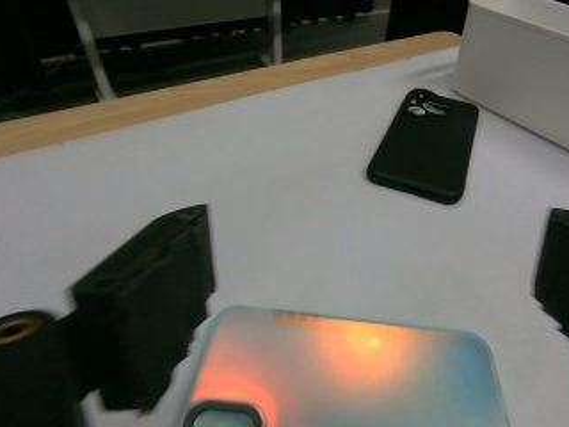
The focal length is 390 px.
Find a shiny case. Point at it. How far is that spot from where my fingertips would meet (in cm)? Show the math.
Where the fingertips would meet: at (374, 236), depth ≈ 11.2 cm
Shiny case: at (345, 369), depth ≈ 19.2 cm
Ahead = object depth − fingertip depth = 19.2 − 11.2 = 8.0 cm
Right of the fingertips ≈ -0.7 cm
Down from the fingertips ≈ 7.1 cm
Distance = √(ahead² + right² + down²) = √(8.0² + (-0.7)² + 7.1²) = 10.7 cm
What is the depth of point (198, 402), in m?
0.17
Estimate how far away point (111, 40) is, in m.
1.45
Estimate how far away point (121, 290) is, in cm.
6.4
